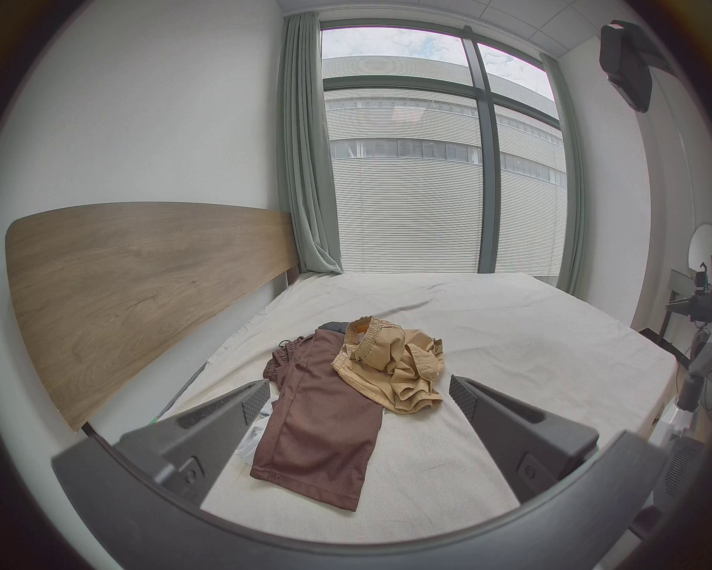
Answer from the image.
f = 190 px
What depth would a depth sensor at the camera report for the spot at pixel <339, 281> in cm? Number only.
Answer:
127.8
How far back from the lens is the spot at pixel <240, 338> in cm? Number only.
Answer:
61.4
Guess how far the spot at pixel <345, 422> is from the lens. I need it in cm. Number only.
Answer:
30.6
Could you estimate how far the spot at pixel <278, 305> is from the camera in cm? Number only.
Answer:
87.8
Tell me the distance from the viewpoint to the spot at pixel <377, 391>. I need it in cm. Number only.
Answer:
38.5
